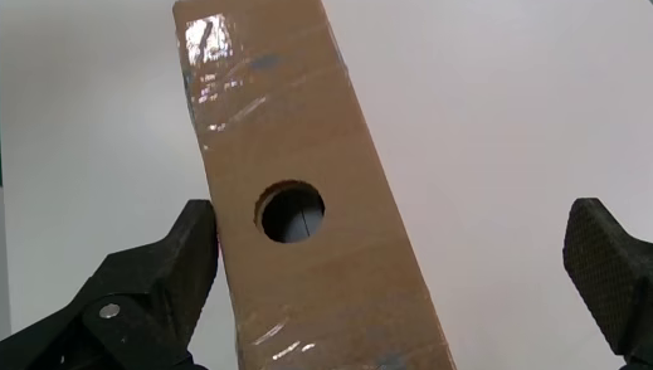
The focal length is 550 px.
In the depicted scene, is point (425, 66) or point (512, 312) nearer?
point (512, 312)

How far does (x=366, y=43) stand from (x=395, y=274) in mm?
366

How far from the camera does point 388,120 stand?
445mm

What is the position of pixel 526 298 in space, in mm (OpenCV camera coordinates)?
(138, 79, 370)

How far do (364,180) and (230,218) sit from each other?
0.039 metres

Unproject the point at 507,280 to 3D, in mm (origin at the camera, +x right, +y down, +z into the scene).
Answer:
(127, 67, 378)

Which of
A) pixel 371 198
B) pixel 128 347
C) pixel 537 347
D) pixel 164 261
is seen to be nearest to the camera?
pixel 128 347

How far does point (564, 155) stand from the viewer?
41.1 cm

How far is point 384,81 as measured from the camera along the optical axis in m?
0.461

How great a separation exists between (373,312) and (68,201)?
1.223 ft

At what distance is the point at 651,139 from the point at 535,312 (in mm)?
169

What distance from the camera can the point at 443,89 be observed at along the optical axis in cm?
45.0

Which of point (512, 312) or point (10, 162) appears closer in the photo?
point (512, 312)

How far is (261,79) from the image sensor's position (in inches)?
6.97

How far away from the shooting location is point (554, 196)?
39.8 cm

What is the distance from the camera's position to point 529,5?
1.567 feet

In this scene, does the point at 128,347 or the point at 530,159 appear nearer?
the point at 128,347

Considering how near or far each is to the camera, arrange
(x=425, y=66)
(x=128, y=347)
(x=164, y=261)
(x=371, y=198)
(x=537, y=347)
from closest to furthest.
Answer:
(x=128, y=347) < (x=164, y=261) < (x=371, y=198) < (x=537, y=347) < (x=425, y=66)

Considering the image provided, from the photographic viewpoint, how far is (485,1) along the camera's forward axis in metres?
0.485

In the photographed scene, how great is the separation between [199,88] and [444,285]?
259 mm

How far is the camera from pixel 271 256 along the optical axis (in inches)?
5.93

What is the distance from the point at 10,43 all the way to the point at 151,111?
16.3 cm

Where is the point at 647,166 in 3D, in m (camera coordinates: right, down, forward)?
(0.242, -0.014, 0.399)
